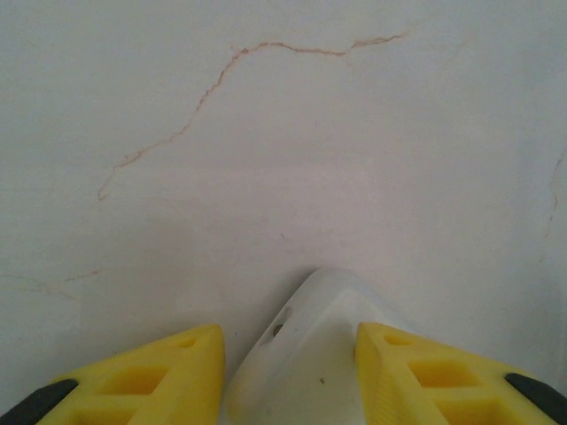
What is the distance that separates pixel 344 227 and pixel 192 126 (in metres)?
0.059

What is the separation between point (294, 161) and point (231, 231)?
1.22 inches

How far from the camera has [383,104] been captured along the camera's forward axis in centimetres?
13.1

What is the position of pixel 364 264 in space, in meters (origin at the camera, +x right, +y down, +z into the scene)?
(0.028, 0.018, 0.120)

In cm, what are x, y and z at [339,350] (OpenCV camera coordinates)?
(1.6, 3.9, 9.8)

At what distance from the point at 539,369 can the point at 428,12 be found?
0.159 meters

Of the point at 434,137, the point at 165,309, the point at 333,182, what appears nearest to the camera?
the point at 165,309

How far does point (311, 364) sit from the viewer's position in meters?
0.094

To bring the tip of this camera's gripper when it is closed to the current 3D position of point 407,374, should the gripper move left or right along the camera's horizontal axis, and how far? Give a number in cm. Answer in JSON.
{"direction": "right", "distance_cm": 2.1}

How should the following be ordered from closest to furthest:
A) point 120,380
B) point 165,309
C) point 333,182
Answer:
1. point 120,380
2. point 165,309
3. point 333,182

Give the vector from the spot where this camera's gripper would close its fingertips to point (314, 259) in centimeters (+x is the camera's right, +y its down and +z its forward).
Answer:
(0.8, -1.9, 1.9)

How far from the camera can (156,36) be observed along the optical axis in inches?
4.01

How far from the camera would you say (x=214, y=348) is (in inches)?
3.33

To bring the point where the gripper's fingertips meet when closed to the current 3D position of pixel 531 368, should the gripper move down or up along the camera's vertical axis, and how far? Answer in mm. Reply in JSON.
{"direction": "down", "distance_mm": 31}

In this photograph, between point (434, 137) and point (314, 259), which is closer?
point (314, 259)

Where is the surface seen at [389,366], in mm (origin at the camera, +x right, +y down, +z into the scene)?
(21, 30, 68)

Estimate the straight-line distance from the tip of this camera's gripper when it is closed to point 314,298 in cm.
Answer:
1.5

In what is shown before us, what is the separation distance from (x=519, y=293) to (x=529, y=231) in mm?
29

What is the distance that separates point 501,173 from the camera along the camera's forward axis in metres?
0.152

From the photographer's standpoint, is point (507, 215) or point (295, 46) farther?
point (507, 215)

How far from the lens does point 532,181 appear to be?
159 millimetres

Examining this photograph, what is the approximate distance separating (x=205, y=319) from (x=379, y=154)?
82mm

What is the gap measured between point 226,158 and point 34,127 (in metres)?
0.050

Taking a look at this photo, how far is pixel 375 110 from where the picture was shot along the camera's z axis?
0.424 ft

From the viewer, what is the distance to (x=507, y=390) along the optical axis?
59 millimetres

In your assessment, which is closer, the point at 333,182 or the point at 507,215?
the point at 333,182

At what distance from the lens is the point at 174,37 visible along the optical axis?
104mm
